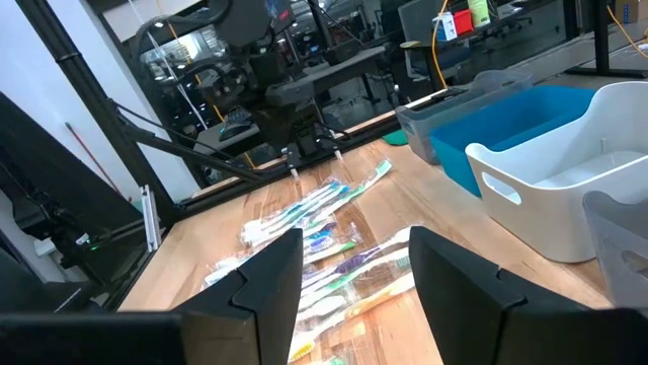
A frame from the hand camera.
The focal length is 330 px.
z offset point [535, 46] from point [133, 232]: 299 cm
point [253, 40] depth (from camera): 37 cm
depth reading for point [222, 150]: 113 cm
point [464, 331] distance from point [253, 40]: 37 cm
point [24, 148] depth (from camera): 259 cm
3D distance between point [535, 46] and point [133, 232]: 444 cm
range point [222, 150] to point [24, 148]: 254 cm
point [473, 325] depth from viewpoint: 7 cm
